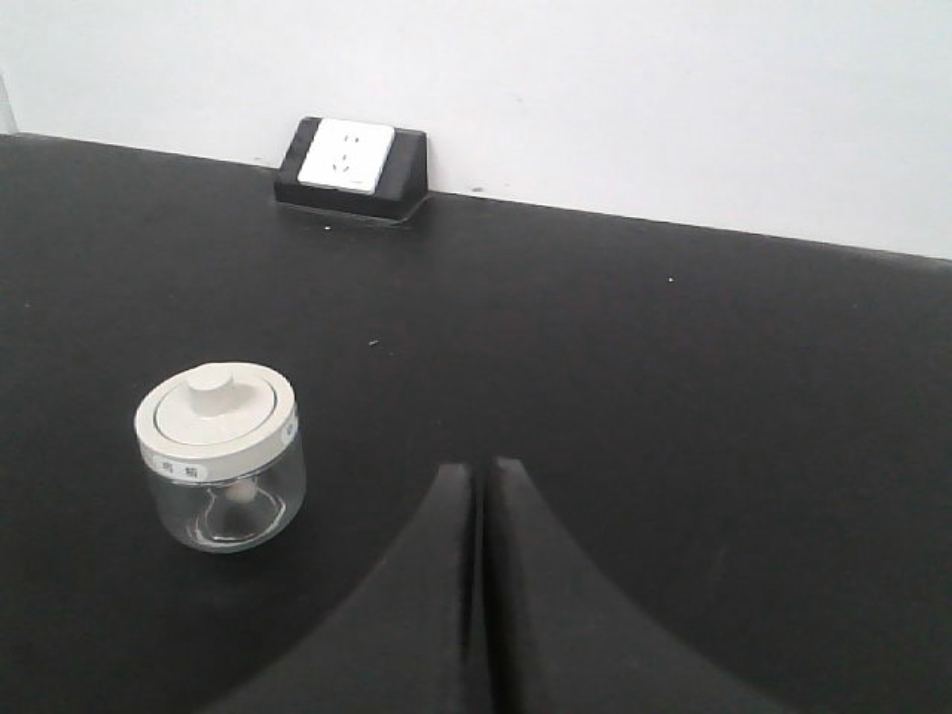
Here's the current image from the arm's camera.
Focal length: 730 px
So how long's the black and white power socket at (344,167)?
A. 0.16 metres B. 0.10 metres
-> A
